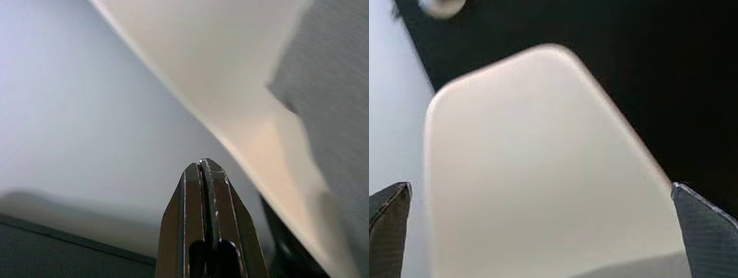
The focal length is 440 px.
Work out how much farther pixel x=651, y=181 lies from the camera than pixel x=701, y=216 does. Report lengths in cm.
Approx. 45.2 cm.
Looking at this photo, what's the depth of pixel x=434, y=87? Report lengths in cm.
Approx. 65.3 cm.
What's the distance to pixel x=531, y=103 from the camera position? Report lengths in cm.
Approx. 58.6 cm.
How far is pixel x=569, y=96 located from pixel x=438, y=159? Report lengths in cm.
Approx. 20.6 cm.
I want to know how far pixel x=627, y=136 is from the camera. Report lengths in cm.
Approx. 56.7 cm.
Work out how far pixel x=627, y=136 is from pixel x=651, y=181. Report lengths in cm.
Approx. 6.2 cm.
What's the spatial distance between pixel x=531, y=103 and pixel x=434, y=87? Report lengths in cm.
Approx. 16.7 cm.
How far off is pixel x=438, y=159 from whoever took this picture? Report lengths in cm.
Approx. 61.6 cm.
